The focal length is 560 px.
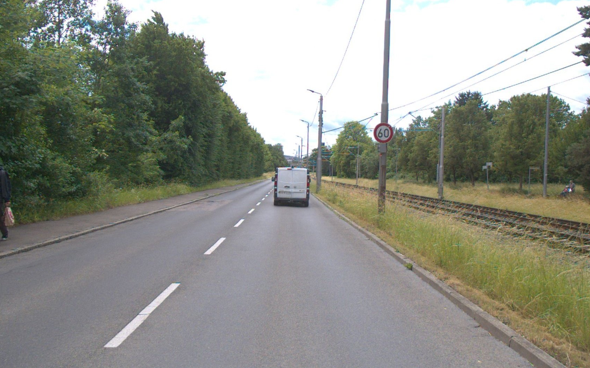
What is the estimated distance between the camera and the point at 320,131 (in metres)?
51.8

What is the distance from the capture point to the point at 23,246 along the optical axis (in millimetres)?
11676

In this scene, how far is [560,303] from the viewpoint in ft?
19.3

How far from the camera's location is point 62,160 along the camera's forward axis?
1717 cm

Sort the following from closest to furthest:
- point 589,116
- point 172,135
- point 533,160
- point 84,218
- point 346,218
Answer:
point 84,218, point 346,218, point 172,135, point 589,116, point 533,160

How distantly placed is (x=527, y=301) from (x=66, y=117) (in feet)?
55.6

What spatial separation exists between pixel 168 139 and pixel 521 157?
35.1 meters

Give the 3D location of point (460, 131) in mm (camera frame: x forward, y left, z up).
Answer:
(69737, -20573, 6249)

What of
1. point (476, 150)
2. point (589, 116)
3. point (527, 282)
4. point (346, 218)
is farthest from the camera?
point (476, 150)

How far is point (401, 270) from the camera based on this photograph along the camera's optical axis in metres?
9.42

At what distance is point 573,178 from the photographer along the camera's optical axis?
45214 millimetres

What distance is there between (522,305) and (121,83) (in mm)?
26622

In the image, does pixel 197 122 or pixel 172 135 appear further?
pixel 197 122

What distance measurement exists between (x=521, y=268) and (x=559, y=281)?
0.58m

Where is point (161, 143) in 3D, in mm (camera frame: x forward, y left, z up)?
(36601, 8662, 2507)

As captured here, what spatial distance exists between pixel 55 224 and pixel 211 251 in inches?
254

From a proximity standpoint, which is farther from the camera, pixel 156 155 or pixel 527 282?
pixel 156 155

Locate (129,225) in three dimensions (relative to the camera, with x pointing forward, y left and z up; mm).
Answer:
(17444, 5099, -1232)

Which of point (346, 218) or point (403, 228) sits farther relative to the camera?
point (346, 218)

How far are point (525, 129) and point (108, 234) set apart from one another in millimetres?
47276

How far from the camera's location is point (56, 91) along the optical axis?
1608cm

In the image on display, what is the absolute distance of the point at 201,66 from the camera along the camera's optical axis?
47318 mm

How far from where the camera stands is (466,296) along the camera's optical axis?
22.9ft
